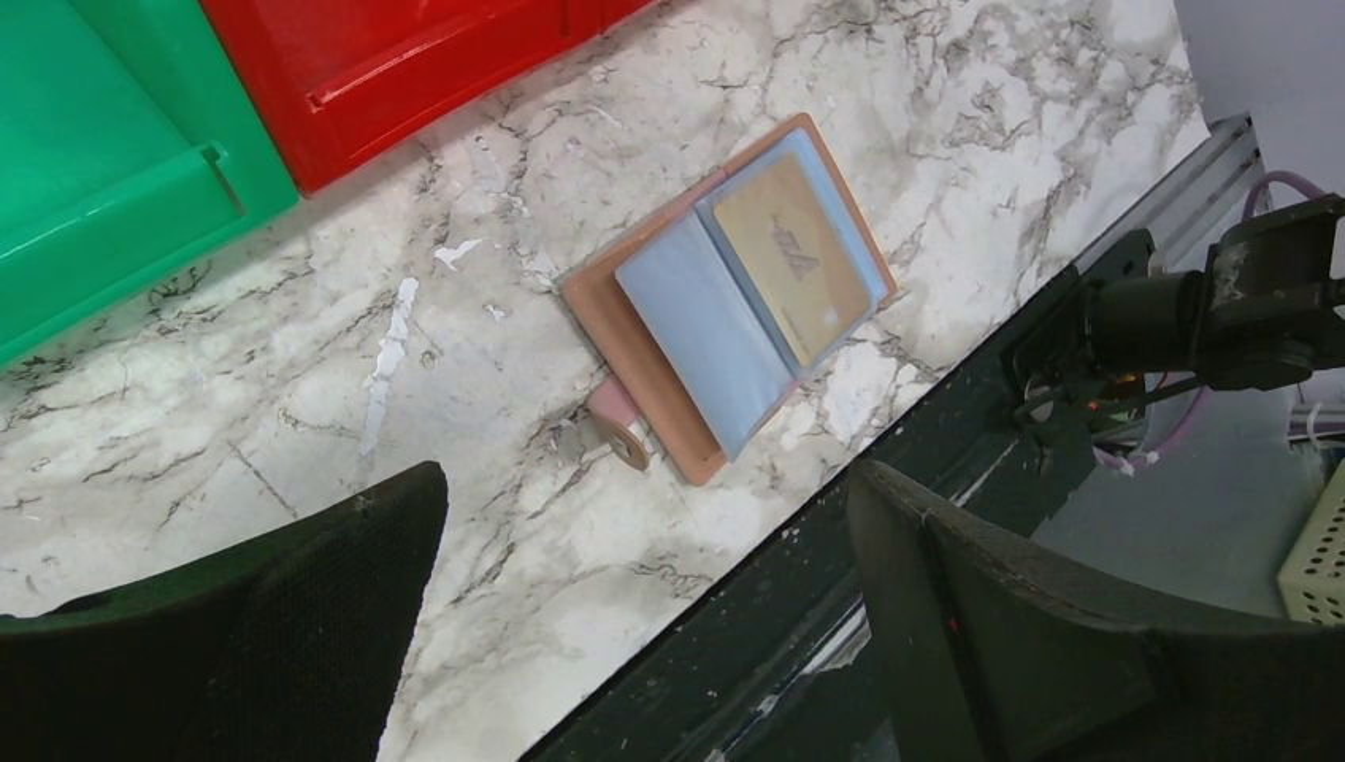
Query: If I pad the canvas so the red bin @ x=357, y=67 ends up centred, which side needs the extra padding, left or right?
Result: Left
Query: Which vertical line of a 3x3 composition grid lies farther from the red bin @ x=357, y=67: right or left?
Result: Right
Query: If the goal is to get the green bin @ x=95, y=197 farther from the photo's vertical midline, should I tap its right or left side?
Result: Right
